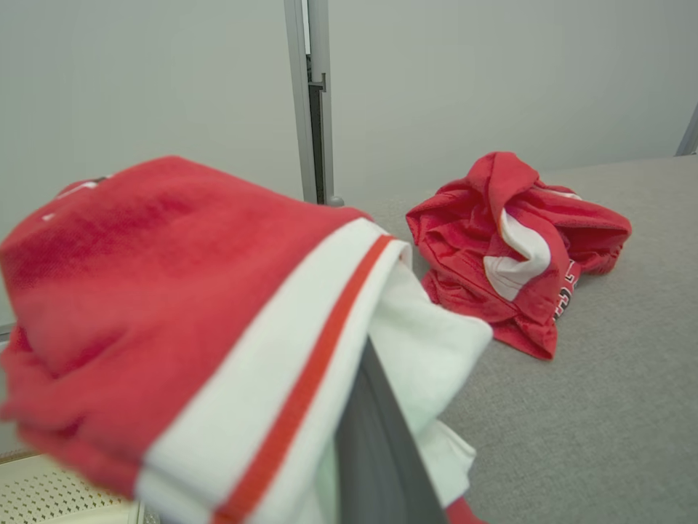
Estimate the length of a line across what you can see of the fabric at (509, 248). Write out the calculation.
Real span: about 14.3 cm
Endpoints: (425, 200), (574, 285)
Span in the image = sqrt((574 - 425)^2 + (285 - 200)^2) = 172 px
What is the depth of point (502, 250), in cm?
27.6
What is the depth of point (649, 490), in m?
0.18
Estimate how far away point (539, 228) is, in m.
0.27
